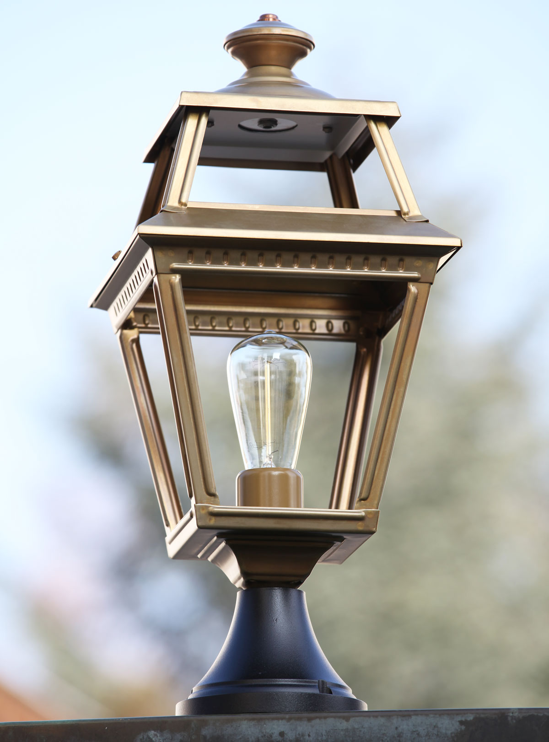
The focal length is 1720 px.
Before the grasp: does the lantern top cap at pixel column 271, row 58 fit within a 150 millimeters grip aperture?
Yes
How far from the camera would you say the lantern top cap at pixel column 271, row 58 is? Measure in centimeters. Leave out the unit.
142.2
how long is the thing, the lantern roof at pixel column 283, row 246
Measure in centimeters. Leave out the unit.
24.8
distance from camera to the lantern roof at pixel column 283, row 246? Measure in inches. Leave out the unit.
49.5
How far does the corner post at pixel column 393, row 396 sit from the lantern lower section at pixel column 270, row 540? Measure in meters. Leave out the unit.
0.142
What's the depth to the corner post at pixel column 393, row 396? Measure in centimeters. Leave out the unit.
128.9
